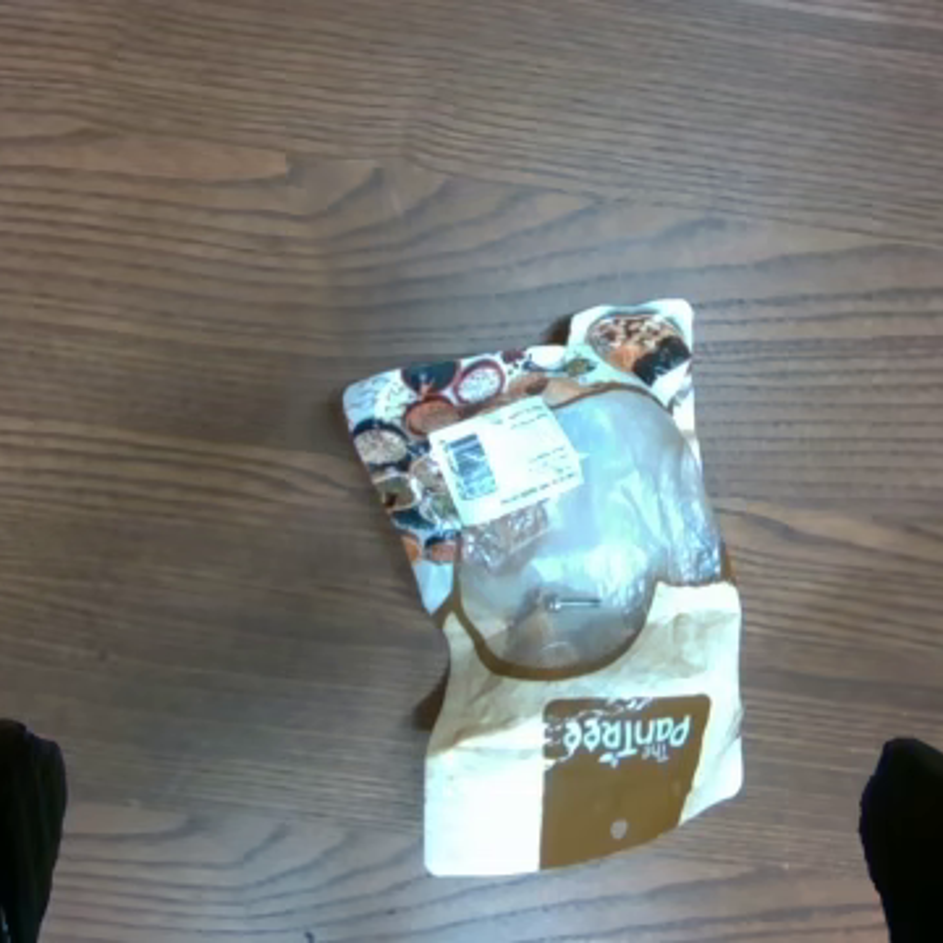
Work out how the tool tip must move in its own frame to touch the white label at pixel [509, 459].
right 1.9 cm; down 6.3 cm; forward 21.6 cm
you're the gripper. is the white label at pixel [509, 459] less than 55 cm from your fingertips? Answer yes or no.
yes
